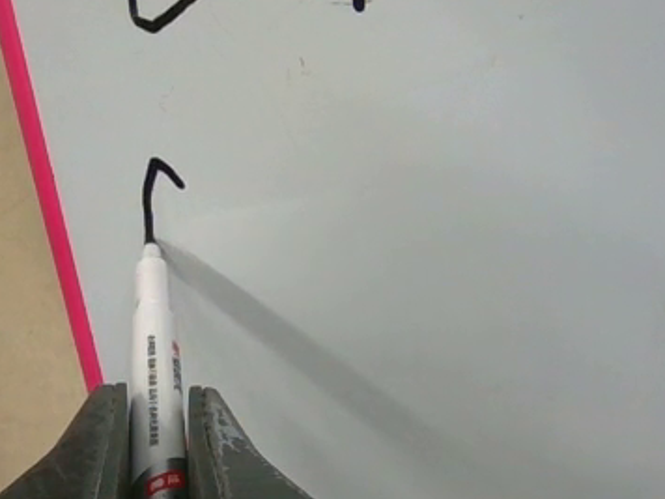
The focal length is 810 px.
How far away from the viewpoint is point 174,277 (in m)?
0.208

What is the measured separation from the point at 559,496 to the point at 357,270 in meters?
0.069

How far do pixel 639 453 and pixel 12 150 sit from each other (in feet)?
0.946

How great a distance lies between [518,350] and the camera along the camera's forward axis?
0.189 m

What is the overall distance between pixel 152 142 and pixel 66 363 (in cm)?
15.7

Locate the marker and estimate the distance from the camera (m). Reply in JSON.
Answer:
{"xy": [152, 350], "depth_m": 0.145}

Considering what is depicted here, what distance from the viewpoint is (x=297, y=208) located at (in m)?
0.194

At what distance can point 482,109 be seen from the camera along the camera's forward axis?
17.6cm

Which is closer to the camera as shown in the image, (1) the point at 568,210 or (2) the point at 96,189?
(1) the point at 568,210

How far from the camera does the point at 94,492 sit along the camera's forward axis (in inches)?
3.60

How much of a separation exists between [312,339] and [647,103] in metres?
0.088

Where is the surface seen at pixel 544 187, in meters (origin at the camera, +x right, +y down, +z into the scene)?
(0.042, -0.012, 0.178)

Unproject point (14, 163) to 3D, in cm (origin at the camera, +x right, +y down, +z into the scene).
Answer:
(-14.7, -4.0, 35.7)

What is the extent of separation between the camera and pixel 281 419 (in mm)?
212

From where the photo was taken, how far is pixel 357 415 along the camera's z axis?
0.205 m

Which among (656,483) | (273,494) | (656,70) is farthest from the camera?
(656,483)

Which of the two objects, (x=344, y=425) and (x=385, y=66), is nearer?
(x=385, y=66)

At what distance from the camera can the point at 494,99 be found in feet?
0.575
